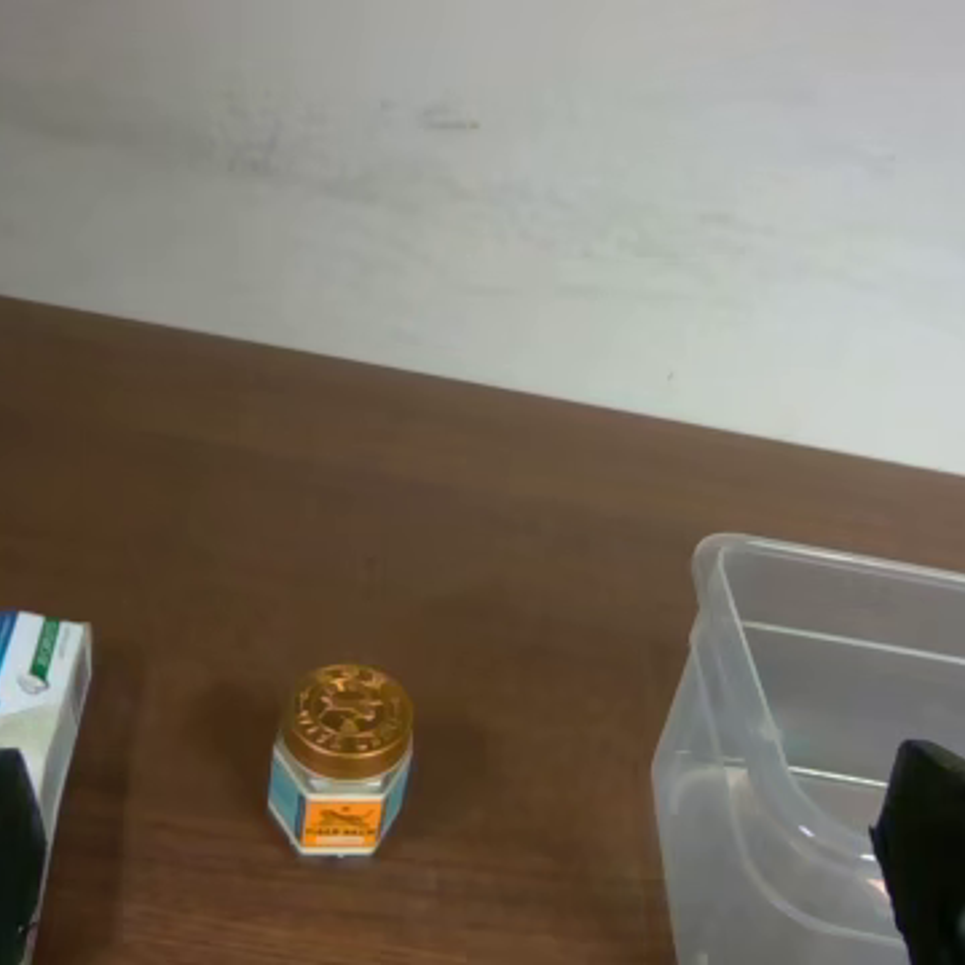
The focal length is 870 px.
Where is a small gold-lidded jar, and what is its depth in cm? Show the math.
Location: (344, 741)
Edges: (330, 853), (353, 665)
Size in the image = sqrt((353 - 330)**2 + (853 - 665)**2) = 189 px
Real size ~ 5.9 cm
Depth = focal length * real size / size in the image = 870 * 5.9 / 189 = 27.2 cm
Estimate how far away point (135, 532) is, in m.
0.40
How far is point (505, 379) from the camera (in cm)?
62.6
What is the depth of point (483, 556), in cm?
44.1
